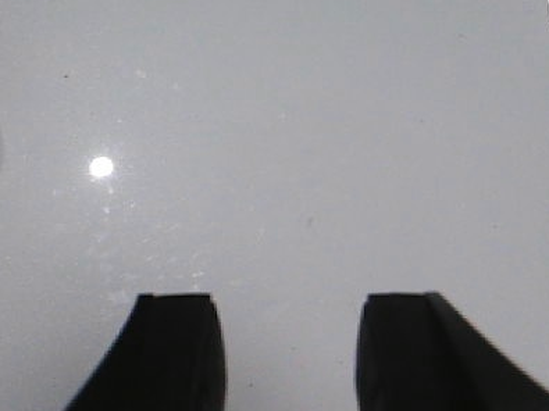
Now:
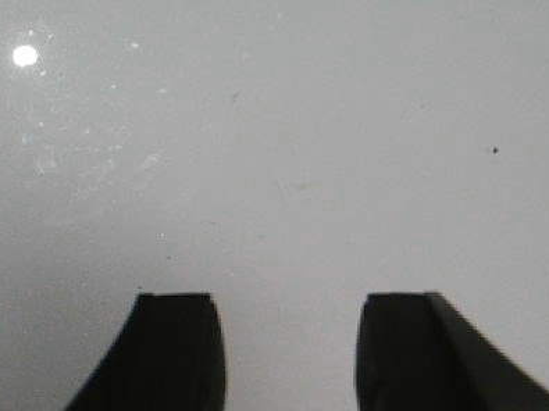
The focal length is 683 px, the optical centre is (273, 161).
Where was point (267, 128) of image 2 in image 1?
[344, 239]
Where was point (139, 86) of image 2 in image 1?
[220, 205]
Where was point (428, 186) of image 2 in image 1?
[511, 290]
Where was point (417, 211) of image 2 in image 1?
[502, 317]
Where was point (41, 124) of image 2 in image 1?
[132, 247]
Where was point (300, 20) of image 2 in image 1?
[369, 132]
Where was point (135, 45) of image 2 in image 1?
[215, 166]
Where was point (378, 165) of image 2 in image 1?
[457, 271]
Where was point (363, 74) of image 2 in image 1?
[435, 180]
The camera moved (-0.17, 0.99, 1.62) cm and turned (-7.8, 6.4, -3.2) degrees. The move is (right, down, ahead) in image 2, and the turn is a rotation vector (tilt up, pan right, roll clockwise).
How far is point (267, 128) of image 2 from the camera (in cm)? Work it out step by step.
Same point in image 1: (344, 239)
Lens distortion: small
Without the rotation = (344, 239) rotated by (7.8, -6.4, 3.2) degrees = (265, 147)
Disparity in y = 147 - 128 = 19 px
Pixels from centre = 147 - 161 = -14 px
Depth = (focal length * move down - pixels from centre * move ahead) / disparity = (683 * 0.99 - (-14) * 1.62) / 19 = (676.17 - (-22.68)) / 19 = 698.85 / 19 = 36.8 cm
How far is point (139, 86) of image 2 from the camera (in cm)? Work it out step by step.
Same point in image 1: (220, 205)
Lens distortion: small
Without the rotation = (220, 205) rotated by (7.8, -6.4, 3.2) degrees = (142, 107)
Disparity in y = 107 - 86 = 21 px
Pixels from centre = 107 - 161 = -54 px
Depth = (focal length * move down - pixels from centre * move ahead) / disparity = (683 * 0.99 - (-54) * 1.62) / 21 = (676.17 - (-87.48)) / 21 = 763.65 / 21 = 36.4 cm
